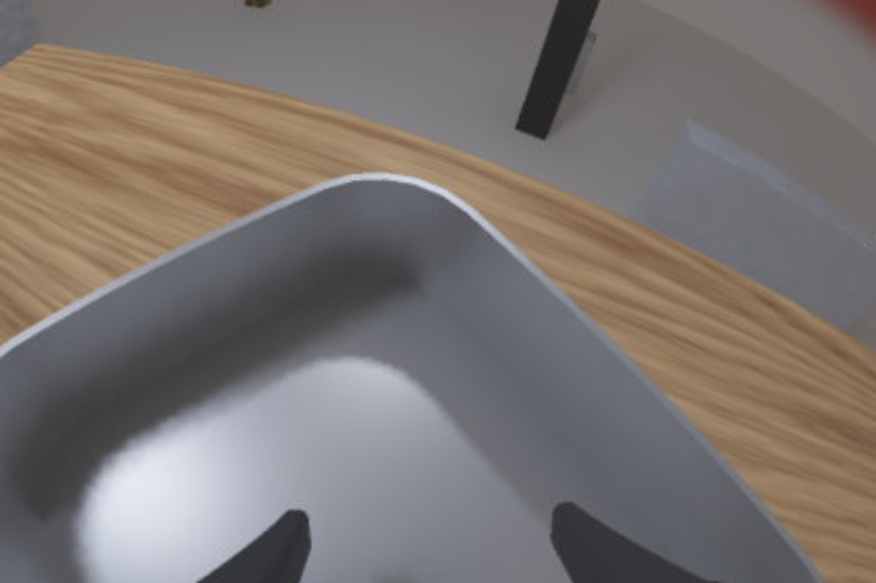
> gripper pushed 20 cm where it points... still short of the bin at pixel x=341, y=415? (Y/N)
N.
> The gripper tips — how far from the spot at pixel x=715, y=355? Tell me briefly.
Roughly 22.9 cm.
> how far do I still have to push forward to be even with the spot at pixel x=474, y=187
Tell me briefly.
18.9 cm more.
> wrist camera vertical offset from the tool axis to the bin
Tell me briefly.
Around 1.3 cm up, I think.
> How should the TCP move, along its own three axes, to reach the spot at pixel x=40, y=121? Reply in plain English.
About 31.1 cm to the left, 20.8 cm up and 18.4 cm forward.
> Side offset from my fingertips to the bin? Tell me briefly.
3.6 cm to the left, roughly.
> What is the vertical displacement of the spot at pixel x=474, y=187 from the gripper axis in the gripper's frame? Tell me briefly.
You need 13.4 cm up.
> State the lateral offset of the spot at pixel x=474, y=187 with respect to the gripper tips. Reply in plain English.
3.7 cm to the right to line up with the spot at pixel x=474, y=187.
